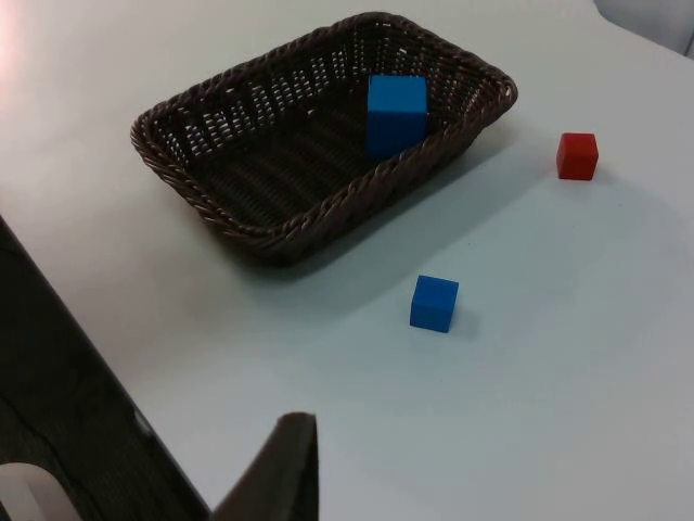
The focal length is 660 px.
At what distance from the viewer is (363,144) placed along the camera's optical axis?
609mm

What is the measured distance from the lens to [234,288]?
1.654ft

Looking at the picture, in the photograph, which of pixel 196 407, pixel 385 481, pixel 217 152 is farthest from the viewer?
pixel 217 152

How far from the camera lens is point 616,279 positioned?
51.0 centimetres

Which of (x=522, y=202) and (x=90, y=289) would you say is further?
(x=522, y=202)

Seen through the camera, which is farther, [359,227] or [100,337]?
[359,227]

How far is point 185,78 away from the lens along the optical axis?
69.5cm

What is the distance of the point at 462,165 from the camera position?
60.2 cm

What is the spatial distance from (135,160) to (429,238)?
0.917 ft

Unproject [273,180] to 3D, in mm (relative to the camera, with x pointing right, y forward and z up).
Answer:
(-63, 578, 86)

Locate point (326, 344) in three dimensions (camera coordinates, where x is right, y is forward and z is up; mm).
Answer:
(-14, 469, -46)

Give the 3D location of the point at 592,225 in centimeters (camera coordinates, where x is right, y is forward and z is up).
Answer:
(20.4, 54.9, 4.5)

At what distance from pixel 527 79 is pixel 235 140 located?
31.6cm

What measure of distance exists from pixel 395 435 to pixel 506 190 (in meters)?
0.26

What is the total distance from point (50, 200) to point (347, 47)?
307 mm

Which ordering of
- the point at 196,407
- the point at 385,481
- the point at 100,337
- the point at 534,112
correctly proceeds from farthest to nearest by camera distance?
the point at 534,112
the point at 100,337
the point at 196,407
the point at 385,481

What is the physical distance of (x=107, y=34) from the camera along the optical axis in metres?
0.75

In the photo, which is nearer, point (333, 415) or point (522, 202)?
point (333, 415)

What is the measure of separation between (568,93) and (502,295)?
28.9 centimetres

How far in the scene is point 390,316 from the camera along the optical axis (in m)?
0.49

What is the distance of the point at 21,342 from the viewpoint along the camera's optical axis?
1431 millimetres

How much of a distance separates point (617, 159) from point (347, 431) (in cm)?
37.1

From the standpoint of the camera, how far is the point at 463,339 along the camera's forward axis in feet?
1.55
